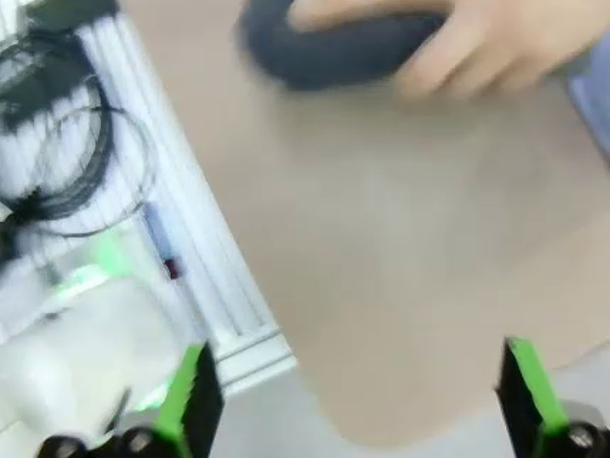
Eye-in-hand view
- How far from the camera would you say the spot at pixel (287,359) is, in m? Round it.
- 0.59 metres, roughly.
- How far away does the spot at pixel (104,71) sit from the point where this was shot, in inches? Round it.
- Estimated at 22 inches.
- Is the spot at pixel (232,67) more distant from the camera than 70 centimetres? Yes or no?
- no
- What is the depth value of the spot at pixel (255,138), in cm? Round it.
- Estimated at 43 centimetres.
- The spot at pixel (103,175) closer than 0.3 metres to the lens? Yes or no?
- no
